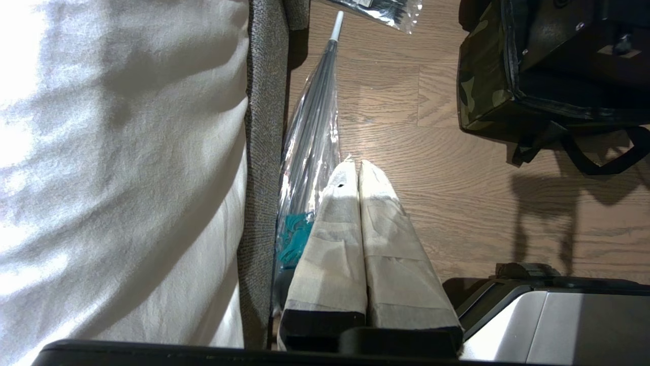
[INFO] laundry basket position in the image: No laundry basket visible.
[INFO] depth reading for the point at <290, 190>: 24.0 in.
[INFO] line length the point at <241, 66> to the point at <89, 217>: 8.3 in.
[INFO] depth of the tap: No tap visible.
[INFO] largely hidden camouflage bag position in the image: <480, 81>
